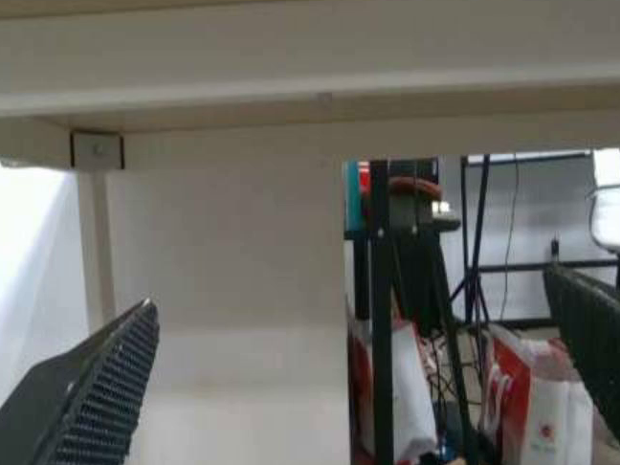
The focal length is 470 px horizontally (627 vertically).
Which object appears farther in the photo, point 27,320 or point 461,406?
point 461,406

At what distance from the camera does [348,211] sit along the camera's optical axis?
3.414 ft

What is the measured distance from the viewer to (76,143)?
0.701 meters

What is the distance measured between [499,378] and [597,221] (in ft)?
4.529

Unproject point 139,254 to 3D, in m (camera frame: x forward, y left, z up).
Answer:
(0.875, 0.320, -0.034)

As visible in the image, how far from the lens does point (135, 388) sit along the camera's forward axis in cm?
9.9

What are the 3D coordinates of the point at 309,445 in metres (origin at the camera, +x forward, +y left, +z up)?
(0.889, 0.001, -0.310)

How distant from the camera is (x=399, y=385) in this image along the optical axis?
1108 mm

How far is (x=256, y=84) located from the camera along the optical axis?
0.311 meters

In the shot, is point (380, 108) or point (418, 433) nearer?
point (380, 108)

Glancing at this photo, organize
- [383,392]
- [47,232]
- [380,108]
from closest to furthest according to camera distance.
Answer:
[380,108], [47,232], [383,392]

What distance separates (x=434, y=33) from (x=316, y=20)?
0.253 feet

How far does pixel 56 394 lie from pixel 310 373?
82.8 cm

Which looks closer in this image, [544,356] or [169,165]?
[169,165]

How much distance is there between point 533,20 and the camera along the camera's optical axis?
1.005 ft

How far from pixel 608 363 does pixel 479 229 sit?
6.415 ft

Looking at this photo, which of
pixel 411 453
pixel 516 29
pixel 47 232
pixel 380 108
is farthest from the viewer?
pixel 411 453

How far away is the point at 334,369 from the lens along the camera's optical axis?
886 mm

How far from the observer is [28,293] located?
878 mm

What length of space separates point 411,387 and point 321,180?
48.4cm

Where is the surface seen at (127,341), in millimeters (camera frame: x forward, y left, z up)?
(94, 37, -17)

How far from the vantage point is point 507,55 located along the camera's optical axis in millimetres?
307

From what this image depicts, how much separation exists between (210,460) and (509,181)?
8.233ft
